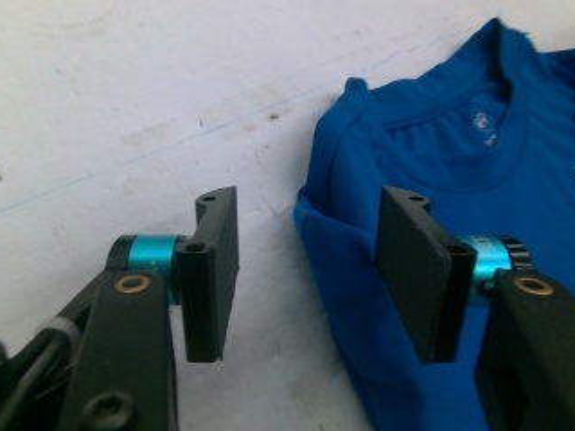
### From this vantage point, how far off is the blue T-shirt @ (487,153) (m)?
0.185 meters.

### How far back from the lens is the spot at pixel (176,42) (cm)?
15.7 centimeters.

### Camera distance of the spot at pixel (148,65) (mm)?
147 millimeters.

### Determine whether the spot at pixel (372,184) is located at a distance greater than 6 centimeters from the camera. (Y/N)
Y.

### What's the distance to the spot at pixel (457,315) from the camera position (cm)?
7.7 centimeters.

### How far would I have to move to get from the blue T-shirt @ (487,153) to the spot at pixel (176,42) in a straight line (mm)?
148 millimeters.

